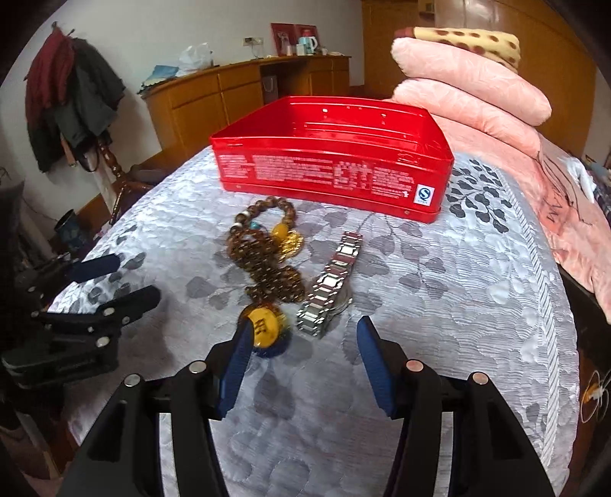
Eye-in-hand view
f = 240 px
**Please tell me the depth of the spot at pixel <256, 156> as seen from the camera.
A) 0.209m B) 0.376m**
A

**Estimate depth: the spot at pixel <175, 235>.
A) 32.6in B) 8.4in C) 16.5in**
B

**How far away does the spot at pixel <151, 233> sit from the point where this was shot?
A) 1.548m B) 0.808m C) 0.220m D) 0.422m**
C

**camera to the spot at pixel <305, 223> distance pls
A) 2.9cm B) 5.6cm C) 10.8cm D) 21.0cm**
D

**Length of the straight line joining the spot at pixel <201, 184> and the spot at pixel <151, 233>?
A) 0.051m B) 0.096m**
B

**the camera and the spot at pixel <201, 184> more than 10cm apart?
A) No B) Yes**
B

